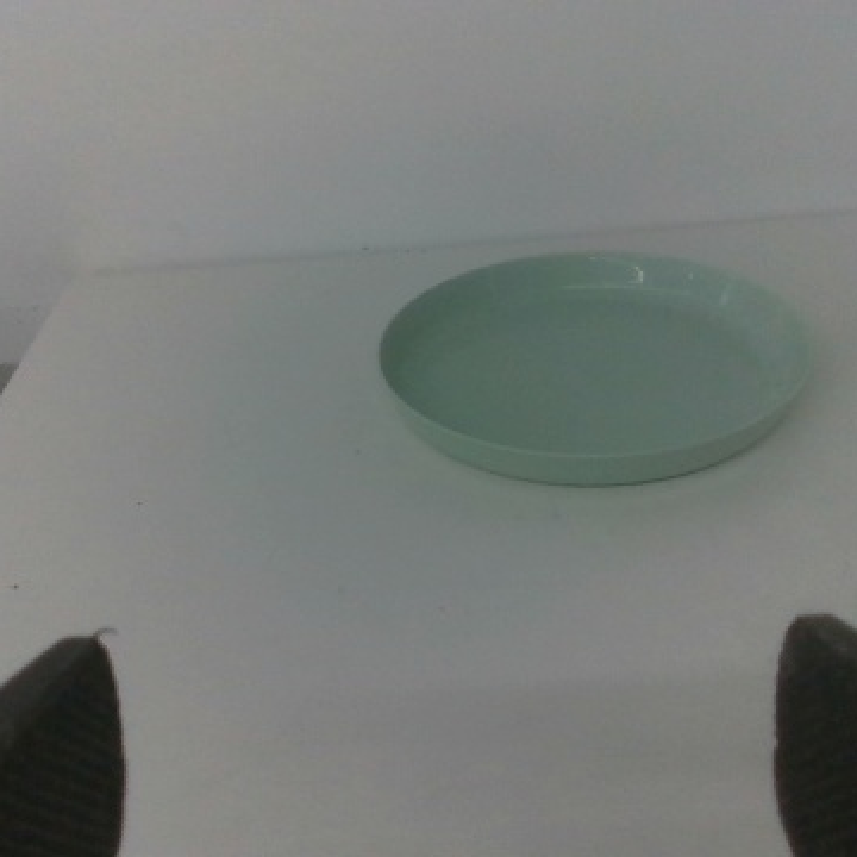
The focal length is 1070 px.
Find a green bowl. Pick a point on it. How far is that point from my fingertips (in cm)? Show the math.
Where the fingertips would meet: pixel (460, 693), depth ≈ 11.9 cm
Green bowl: pixel (598, 365), depth ≈ 48.3 cm
Ahead = object depth - fingertip depth = 48.3 - 11.9 = 36.4 cm
Right of the fingertips ≈ 7.4 cm
Down from the fingertips ≈ -6.0 cm
Distance = √(ahead² + right² + down²) = √(36.4² + 7.4² + (-6.0)²) = 37.6 cm
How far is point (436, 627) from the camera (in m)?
0.348
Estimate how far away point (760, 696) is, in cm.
31.3
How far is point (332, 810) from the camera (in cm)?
29.1
